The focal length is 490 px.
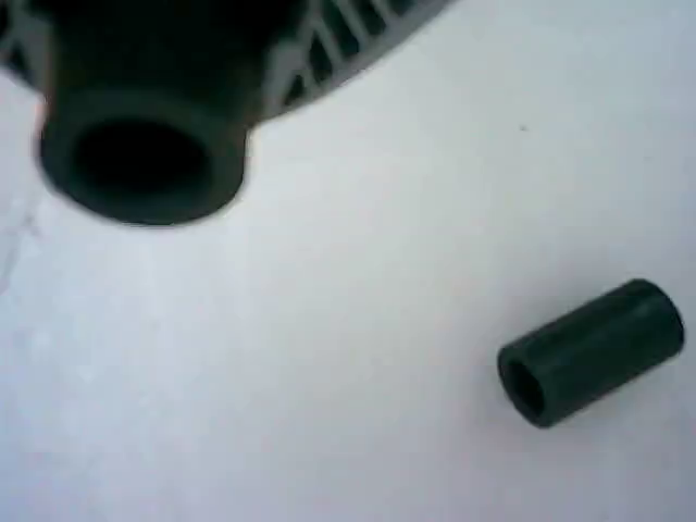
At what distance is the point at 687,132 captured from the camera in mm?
199

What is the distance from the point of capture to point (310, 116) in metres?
0.22

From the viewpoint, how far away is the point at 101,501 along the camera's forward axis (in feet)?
0.89

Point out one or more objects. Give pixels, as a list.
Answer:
- black sleeve (140, 152)
